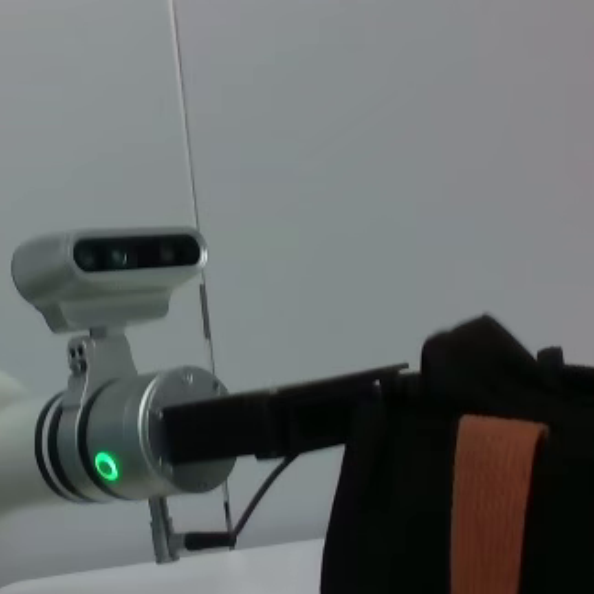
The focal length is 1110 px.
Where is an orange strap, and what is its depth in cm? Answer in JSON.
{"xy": [497, 446], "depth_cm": 33.6}
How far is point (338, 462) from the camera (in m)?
0.882
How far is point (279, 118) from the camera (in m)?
0.852
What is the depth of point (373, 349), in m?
0.873
